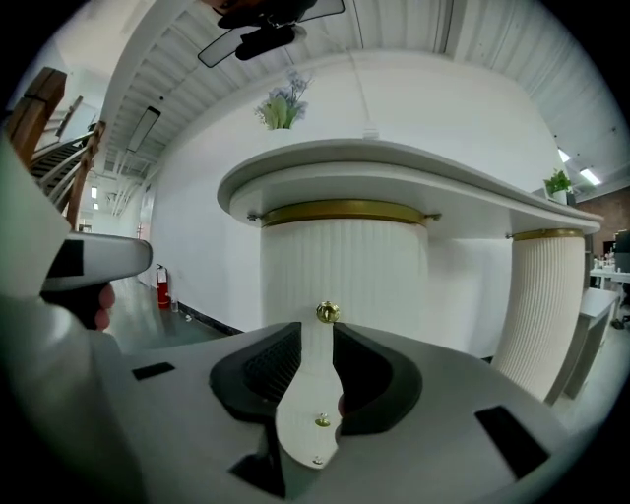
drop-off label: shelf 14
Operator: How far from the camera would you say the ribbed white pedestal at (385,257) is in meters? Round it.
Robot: 0.18
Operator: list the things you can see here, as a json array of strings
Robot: ["white curved counter", "ribbed white pedestals", "gold trim bands", "potted plants", "fire extinguisher", "wooden stair railing", "ceiling lights", "gripper", "fingertips", "desks"]
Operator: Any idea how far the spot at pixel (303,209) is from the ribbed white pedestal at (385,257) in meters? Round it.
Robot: 0.12
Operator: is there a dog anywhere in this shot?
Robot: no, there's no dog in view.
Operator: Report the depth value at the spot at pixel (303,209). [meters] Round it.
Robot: 0.20
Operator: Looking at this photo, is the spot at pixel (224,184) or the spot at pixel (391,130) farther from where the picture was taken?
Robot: spot at pixel (391,130)
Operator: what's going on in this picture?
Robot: a fisheye view from a gripper facing a curved white counter on ribbed pedestals with gold trim, in a bright office space with plants and a staircase off to the left.
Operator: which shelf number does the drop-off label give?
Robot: the label says shelf 14.
